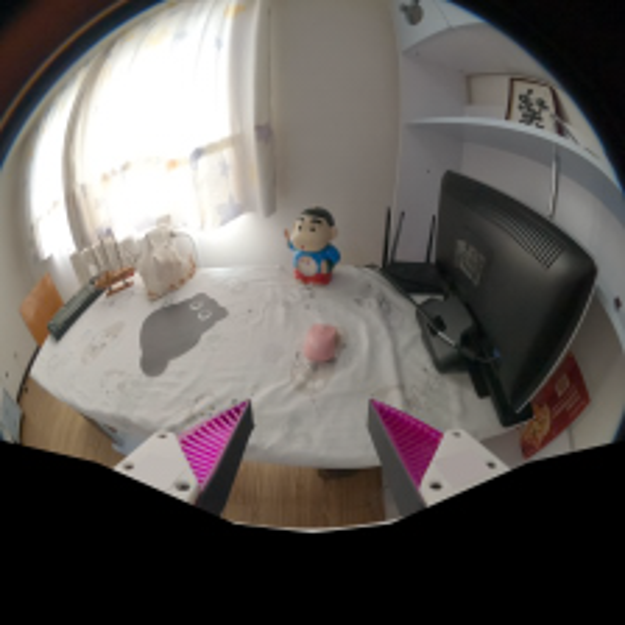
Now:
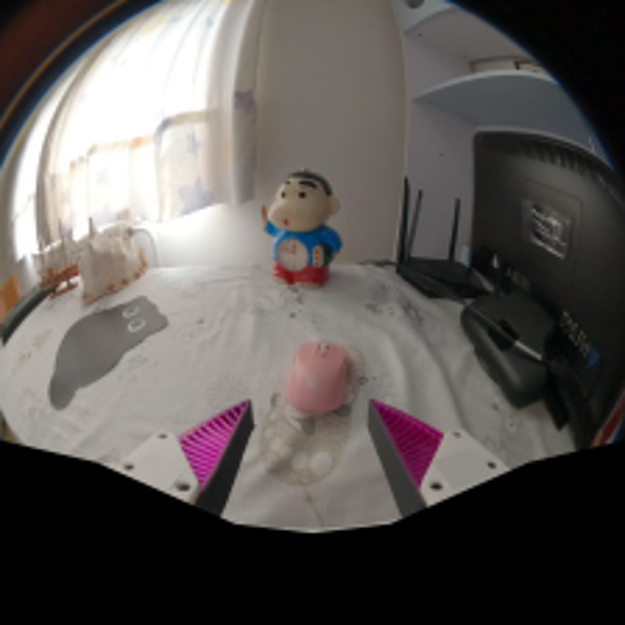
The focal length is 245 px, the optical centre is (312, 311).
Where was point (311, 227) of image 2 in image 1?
[319, 248]
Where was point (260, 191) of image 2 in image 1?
[281, 203]
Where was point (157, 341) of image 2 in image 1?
[224, 325]
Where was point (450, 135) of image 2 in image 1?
[438, 153]
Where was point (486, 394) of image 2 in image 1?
[421, 361]
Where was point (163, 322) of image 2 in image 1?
[223, 312]
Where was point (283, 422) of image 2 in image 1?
[302, 366]
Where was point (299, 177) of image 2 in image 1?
[311, 215]
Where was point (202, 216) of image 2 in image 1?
[235, 224]
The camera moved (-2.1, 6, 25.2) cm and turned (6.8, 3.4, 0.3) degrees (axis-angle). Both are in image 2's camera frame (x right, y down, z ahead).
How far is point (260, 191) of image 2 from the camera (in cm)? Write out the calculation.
Same point in image 1: (281, 203)
Lens distortion: too large to triangulate
Estimated depth ≈ 70.4 cm
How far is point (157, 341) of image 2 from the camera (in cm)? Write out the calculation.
Same point in image 1: (224, 325)
Lens distortion: too large to triangulate
Estimated depth ≈ 31.9 cm
